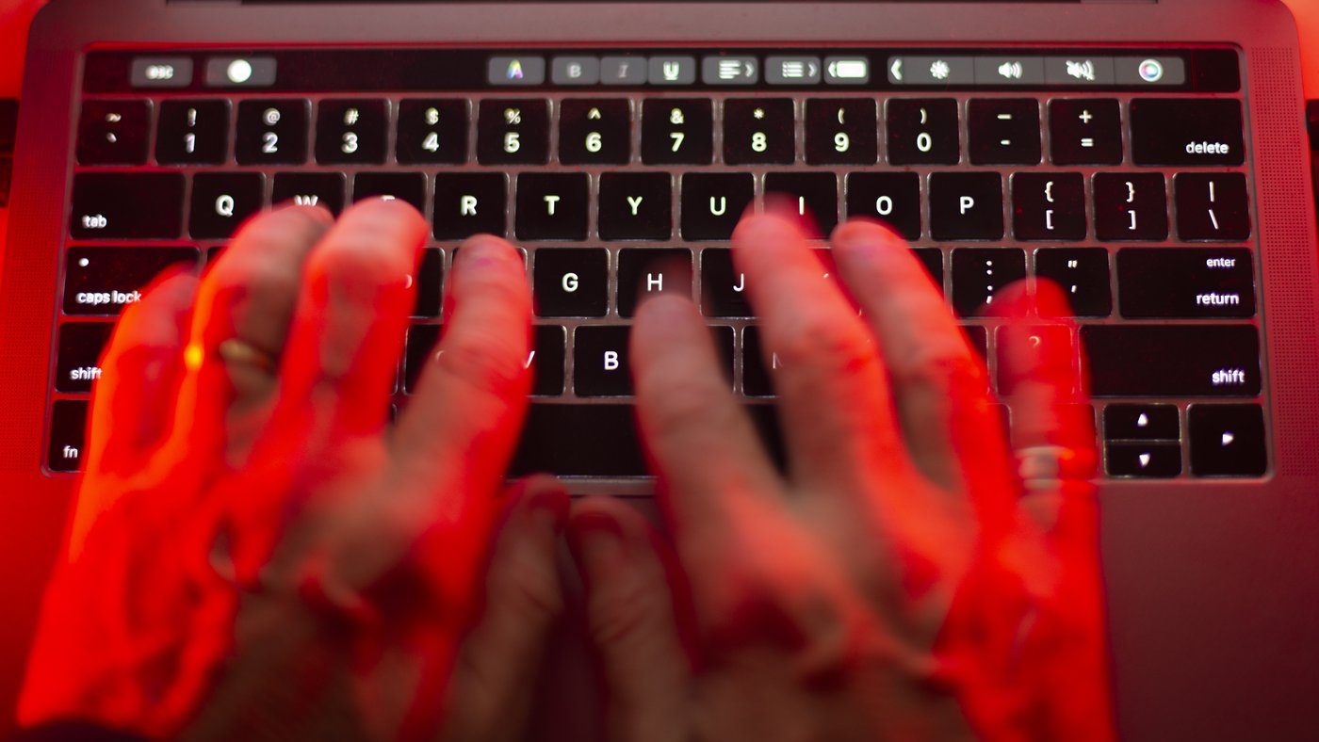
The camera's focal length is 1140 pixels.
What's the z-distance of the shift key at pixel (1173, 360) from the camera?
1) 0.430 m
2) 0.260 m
2
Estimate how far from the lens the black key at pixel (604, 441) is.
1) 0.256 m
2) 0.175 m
1
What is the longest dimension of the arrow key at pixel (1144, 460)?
0.017 m
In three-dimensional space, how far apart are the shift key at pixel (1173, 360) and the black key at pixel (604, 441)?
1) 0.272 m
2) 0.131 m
2
